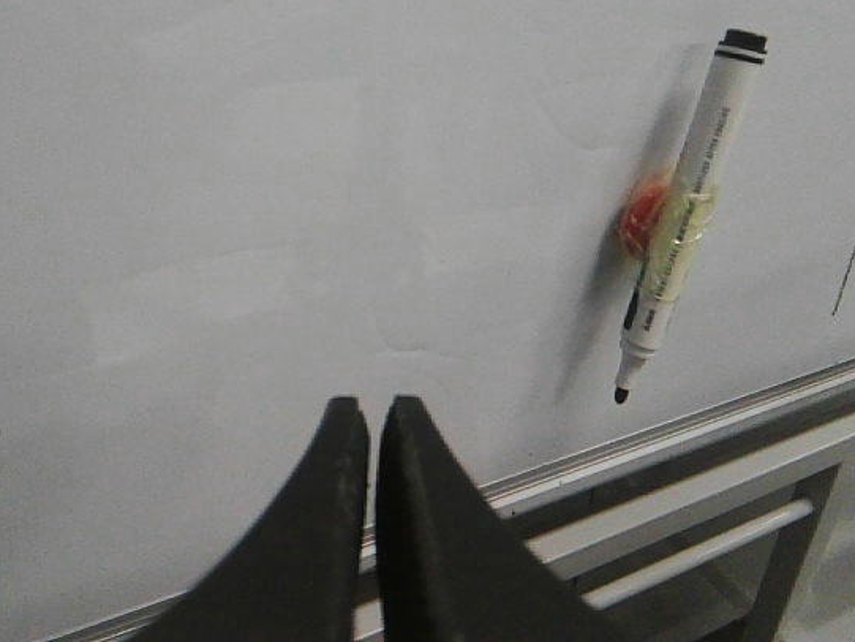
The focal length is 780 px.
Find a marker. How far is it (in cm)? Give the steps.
Location: (740, 56)
Edges: (621, 402), (747, 32)
Size in the image = √((747 − 621)² + (402 − 32)²) = 391 px
Actual size ≈ 13.6 cm
Distance from the camera = focal length × actual size ÷ size in the image = 780 × 13.6 ÷ 391 = 27.1 cm
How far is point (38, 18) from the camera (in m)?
0.174
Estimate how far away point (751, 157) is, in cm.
29.8
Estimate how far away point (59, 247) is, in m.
0.196
